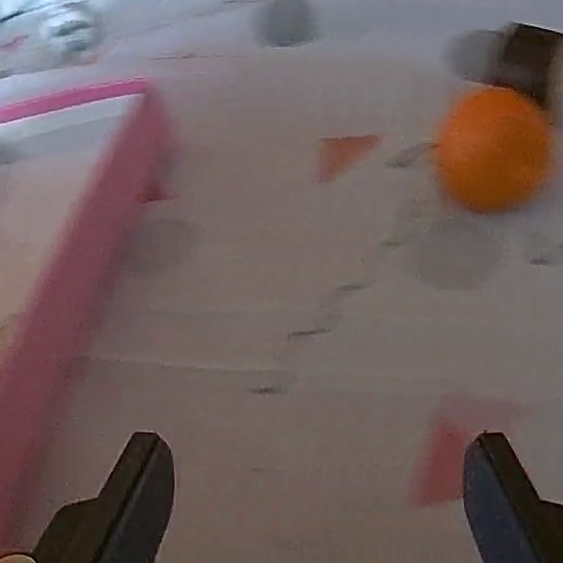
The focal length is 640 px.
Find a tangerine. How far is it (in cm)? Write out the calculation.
Position in the image: (495, 136)
Endpoints: (493, 87), (493, 211)
Apparent size = 211 − 87 = 124 px
True size ≈ 4.0 cm
Depth = focal length × true size ÷ apparent size = 640 × 4.0 ÷ 124 = 20.6 cm
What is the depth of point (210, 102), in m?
0.286
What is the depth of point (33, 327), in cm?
17.7
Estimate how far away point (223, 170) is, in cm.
25.3
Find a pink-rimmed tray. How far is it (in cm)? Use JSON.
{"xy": [60, 169], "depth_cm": 27.2}
